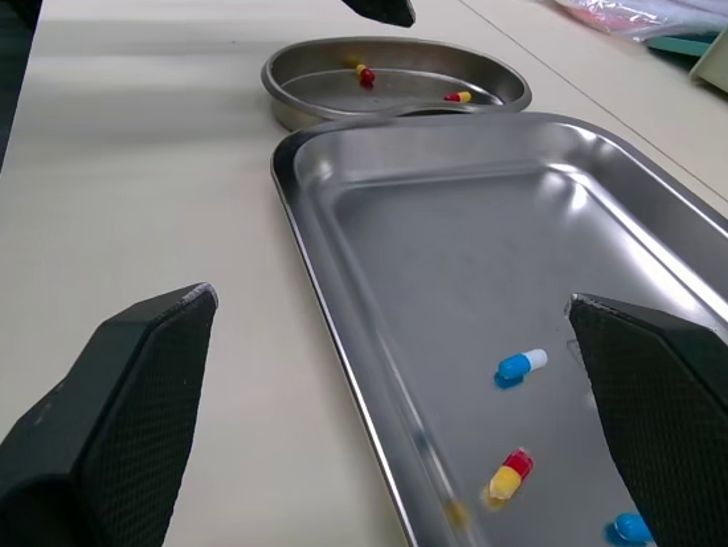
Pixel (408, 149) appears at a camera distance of 0.280 m.
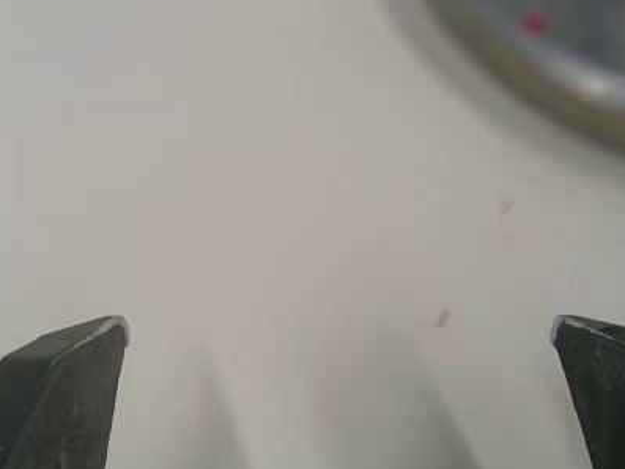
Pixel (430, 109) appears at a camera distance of 0.176 m.
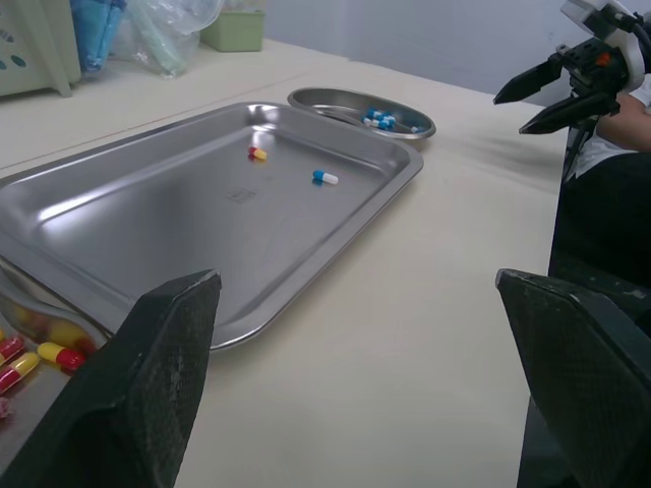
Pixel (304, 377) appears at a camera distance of 0.183 m.
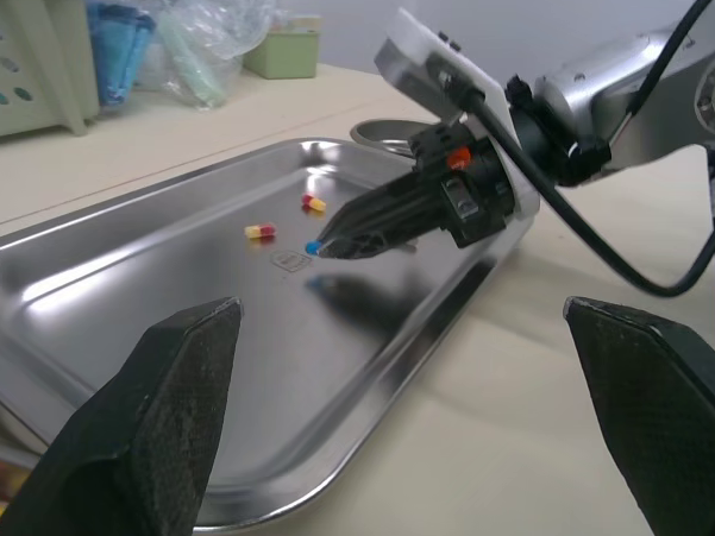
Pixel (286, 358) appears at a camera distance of 0.207 m.
